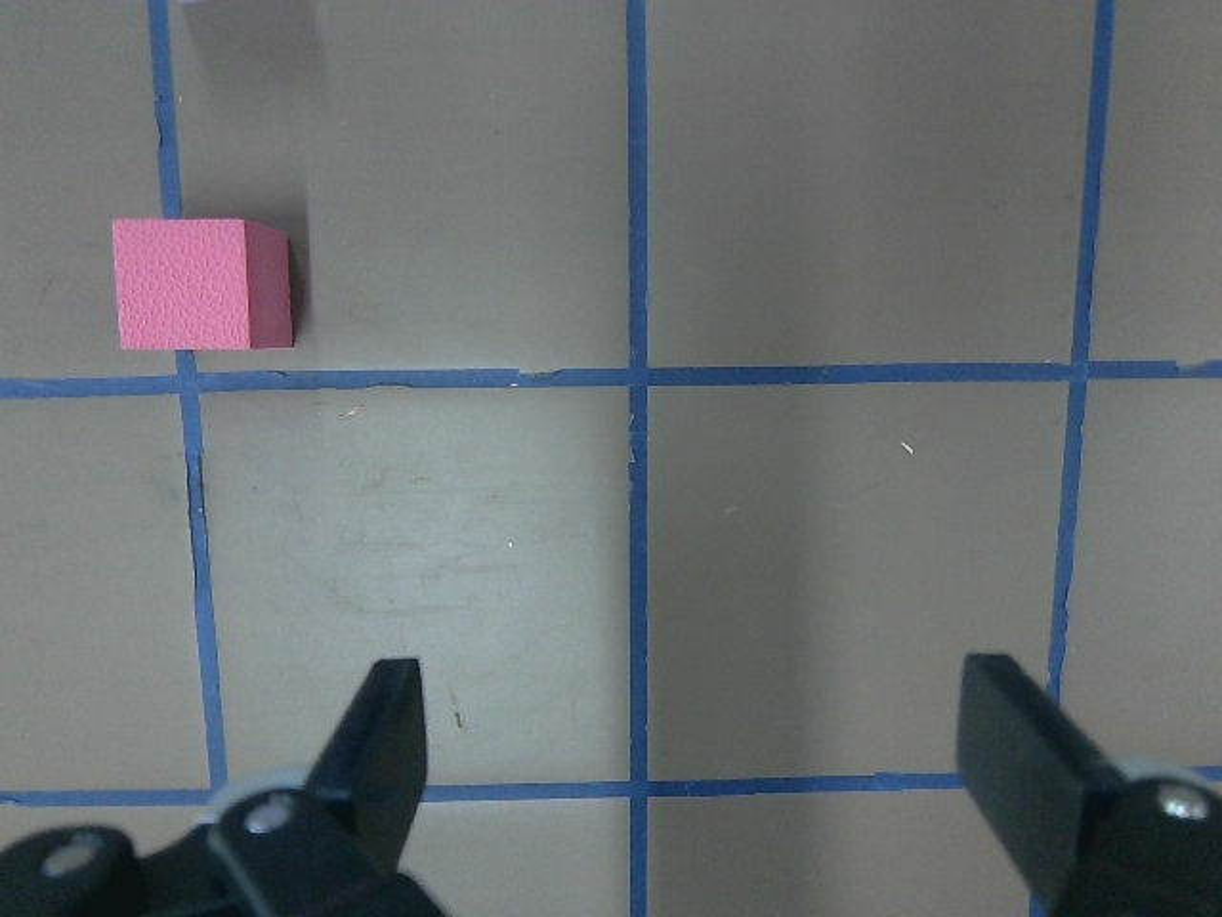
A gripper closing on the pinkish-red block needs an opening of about 8 cm.
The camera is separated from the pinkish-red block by 41 cm.
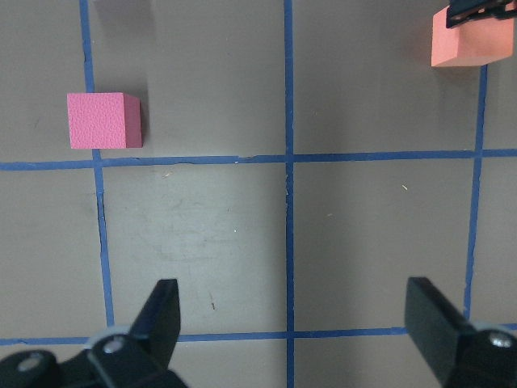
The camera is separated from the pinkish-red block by 40 cm.
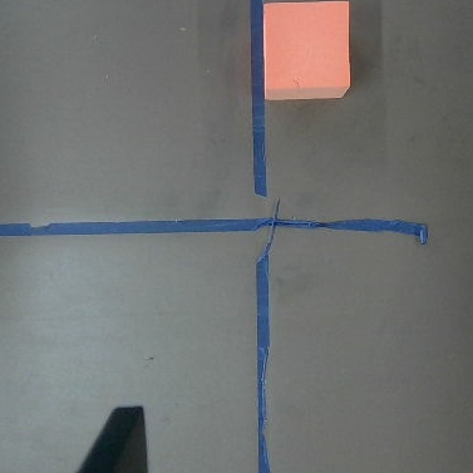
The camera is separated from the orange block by 41 cm.
